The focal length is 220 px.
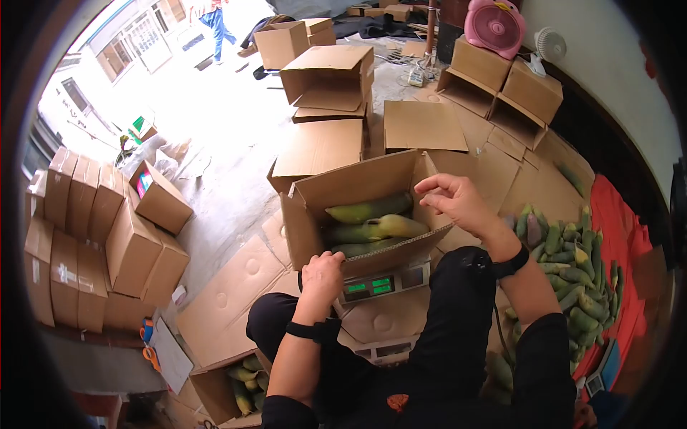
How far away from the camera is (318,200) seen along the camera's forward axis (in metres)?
0.620

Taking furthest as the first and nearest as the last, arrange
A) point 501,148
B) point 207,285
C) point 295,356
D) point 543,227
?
point 501,148, point 207,285, point 543,227, point 295,356

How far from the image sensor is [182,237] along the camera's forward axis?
3.310ft

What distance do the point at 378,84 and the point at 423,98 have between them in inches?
13.35

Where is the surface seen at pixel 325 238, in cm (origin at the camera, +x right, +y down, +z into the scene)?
(-9.0, 7.5, 68.4)

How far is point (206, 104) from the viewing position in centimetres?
154.6

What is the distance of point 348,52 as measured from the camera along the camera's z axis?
0.750m

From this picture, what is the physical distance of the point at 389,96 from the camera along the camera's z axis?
1.245 metres

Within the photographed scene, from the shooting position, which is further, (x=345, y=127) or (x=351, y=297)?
(x=345, y=127)

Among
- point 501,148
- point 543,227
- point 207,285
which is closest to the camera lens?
point 543,227

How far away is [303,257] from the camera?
0.458 m

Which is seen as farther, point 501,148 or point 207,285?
point 501,148

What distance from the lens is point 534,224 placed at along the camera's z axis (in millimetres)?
703

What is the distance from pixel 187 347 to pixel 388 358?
102.3 centimetres

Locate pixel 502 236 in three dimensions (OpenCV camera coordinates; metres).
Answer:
(0.199, 0.029, 0.248)

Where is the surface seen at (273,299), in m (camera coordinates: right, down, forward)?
(-0.148, 0.157, 0.365)

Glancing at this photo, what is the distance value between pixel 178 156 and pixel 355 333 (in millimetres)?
1691

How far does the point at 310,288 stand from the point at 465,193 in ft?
0.934

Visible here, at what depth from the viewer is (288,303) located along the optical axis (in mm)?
357

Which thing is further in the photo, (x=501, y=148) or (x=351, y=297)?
(x=501, y=148)

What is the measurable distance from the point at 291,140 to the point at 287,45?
2.471 feet

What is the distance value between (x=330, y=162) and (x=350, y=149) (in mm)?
90

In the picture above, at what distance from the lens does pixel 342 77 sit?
90.7cm
